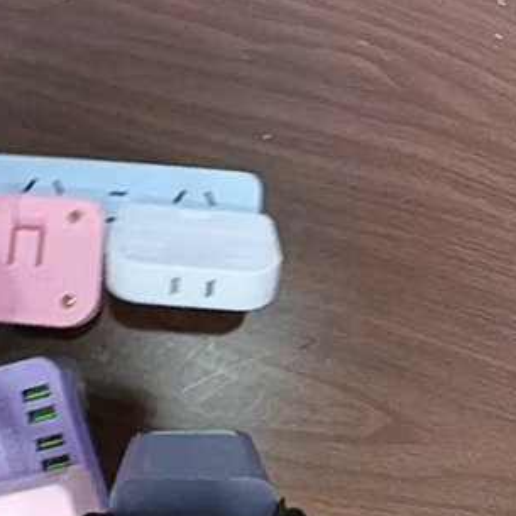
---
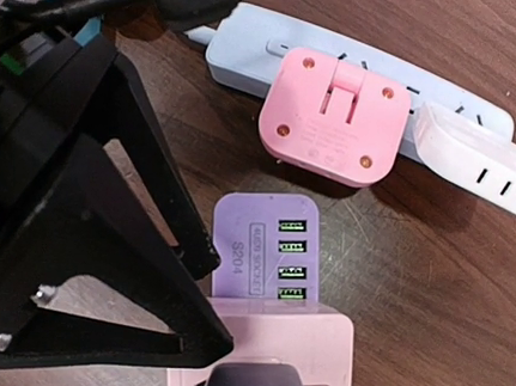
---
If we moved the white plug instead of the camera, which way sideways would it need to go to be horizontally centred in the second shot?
left
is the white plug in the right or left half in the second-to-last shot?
left
